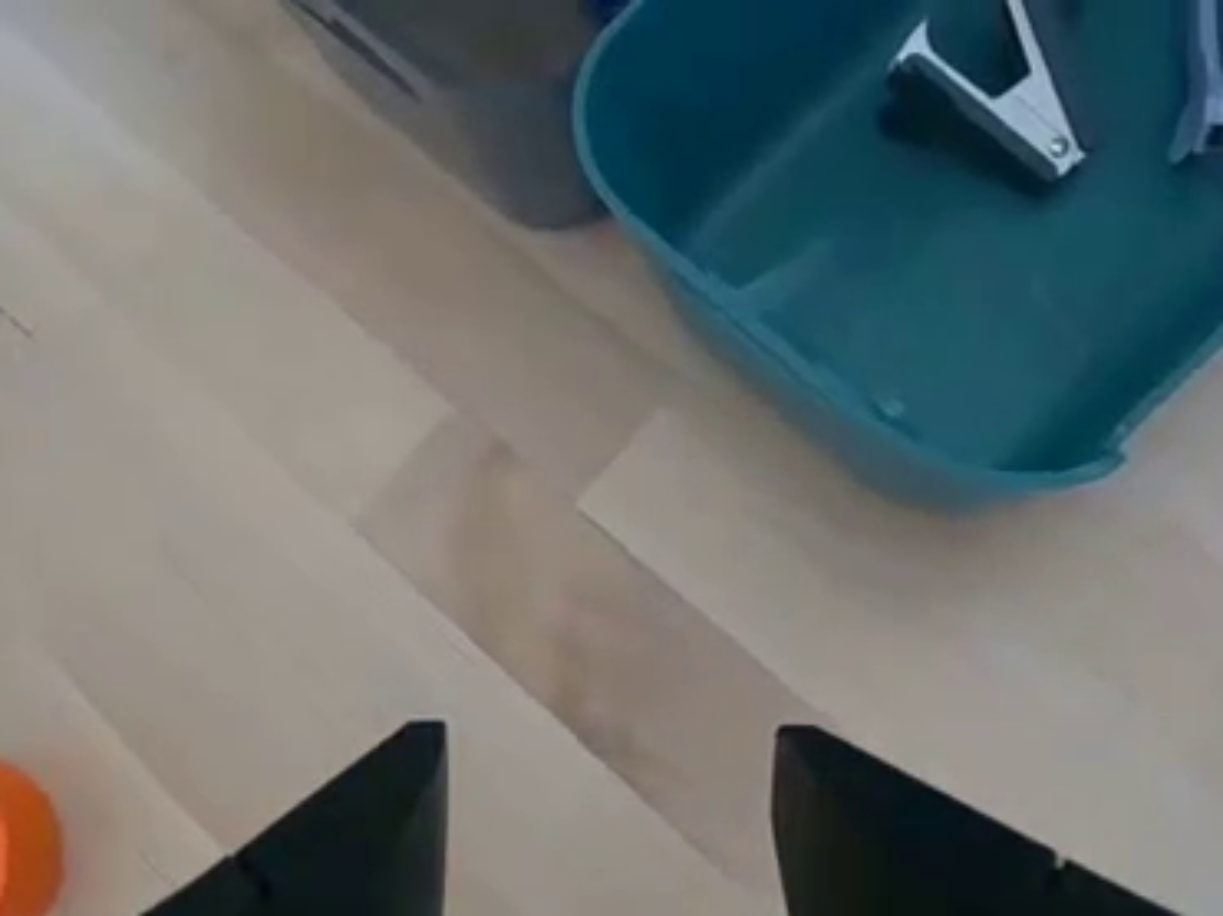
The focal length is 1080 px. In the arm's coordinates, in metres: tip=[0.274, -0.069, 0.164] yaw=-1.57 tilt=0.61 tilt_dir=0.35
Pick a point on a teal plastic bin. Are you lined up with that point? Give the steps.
Teal plastic bin: at (918, 347)
Going straight down, the gripper lands at: (717, 797)
Error right in the image ≈ 0.057 m
Error up in the image ≈ 0.119 m
Image right, in the arm's axes = (cos(yaw), sin(yaw)) = (cos(-1.57), sin(-1.57)) = (0.001, -1.000)
Image up, in the arm's axes = (-sin(yaw), cos(yaw)) = (1.000, 0.001)
Move = error right · image right + error up · image up = 0.057 · (0.001, -1.000) + 0.119 · (1.000, 0.001) = (0.119, -0.057) m
Target = tip + move = (0.274, -0.069) + (0.119, -0.057) = (0.393, -0.126) m
Distance to move = √(0.119² + (-0.057)²) = 0.132 m
Lined up (within 0.02 m)? 0.132 ≥ 0.02, so no
